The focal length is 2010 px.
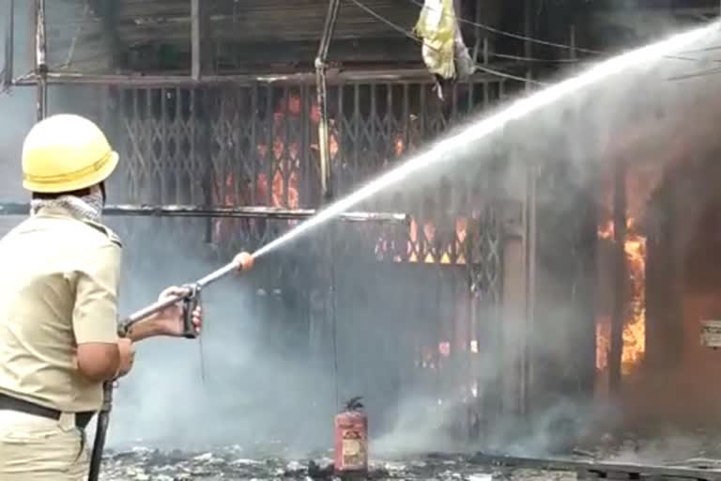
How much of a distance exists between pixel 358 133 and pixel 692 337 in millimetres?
3833

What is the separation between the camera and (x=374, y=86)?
53.8 feet

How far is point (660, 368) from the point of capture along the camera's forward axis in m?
18.3

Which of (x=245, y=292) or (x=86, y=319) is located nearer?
(x=86, y=319)

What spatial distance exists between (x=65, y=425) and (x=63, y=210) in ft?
2.40

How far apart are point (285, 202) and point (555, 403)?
9.48 feet

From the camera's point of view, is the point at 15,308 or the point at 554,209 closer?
the point at 15,308

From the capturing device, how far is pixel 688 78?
55.8 feet

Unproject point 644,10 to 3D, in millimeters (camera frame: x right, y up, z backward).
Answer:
(2321, 1876, -16401)

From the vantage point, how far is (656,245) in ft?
58.7

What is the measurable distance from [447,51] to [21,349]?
24.7ft

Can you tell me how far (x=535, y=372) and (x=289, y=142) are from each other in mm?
2896

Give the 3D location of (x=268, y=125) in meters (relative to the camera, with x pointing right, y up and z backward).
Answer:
(-0.80, 0.99, -17.29)

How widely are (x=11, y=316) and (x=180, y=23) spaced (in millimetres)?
11149

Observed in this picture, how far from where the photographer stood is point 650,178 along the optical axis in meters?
17.7

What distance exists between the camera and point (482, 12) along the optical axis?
1630cm

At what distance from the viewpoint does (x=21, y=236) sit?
6.87 metres

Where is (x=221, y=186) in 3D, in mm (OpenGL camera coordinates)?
(-1223, 473, -17600)

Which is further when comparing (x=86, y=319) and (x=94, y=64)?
(x=94, y=64)

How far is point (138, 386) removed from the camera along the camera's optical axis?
18044 millimetres

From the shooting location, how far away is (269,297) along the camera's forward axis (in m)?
17.7
